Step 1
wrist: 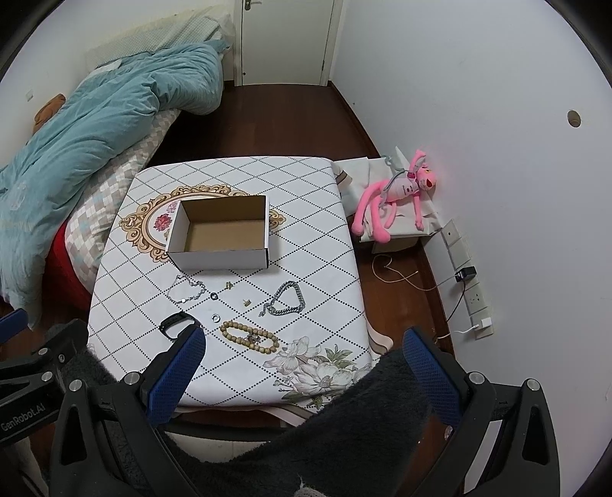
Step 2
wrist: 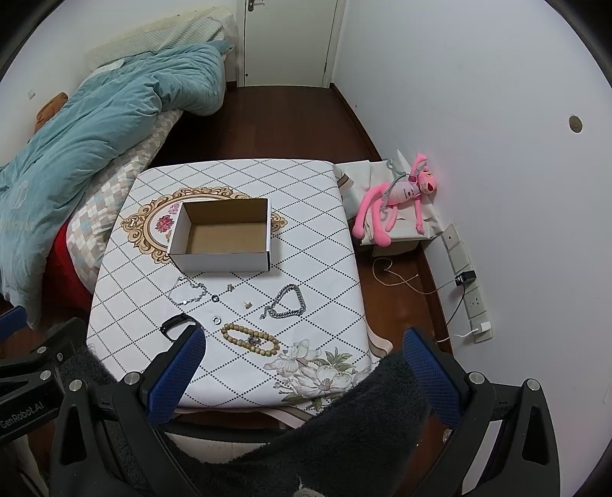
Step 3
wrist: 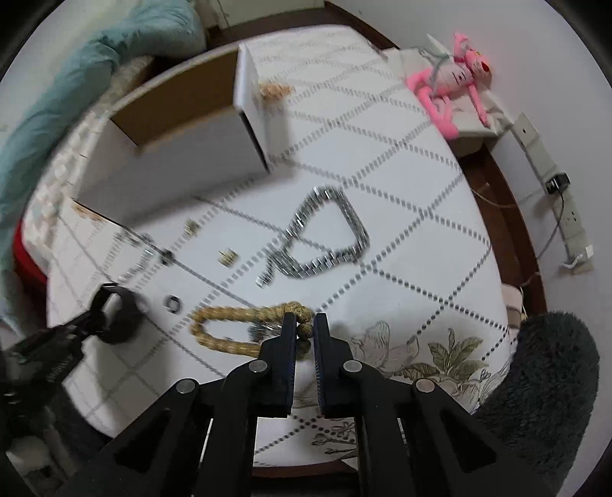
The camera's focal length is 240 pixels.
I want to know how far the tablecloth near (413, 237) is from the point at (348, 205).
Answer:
2.1 inches
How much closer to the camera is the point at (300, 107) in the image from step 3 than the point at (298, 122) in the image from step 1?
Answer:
51.3 inches
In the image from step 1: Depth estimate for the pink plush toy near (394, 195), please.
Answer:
34.6 inches
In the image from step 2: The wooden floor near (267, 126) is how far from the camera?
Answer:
57.7 inches
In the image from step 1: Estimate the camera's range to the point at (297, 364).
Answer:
14.2 inches
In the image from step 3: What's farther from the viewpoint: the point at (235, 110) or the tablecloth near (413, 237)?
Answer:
the tablecloth near (413, 237)
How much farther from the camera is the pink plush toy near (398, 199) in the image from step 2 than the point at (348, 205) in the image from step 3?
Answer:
28.0 inches
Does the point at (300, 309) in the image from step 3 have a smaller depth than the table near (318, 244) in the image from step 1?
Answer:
yes
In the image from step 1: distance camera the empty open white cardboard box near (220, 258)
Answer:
15.3 inches
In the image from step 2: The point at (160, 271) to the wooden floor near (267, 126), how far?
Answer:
56.2 inches
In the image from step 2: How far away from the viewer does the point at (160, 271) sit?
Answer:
16.2 inches
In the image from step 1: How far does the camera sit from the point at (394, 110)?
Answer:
38.7 inches
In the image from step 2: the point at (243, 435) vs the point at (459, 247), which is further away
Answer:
the point at (459, 247)
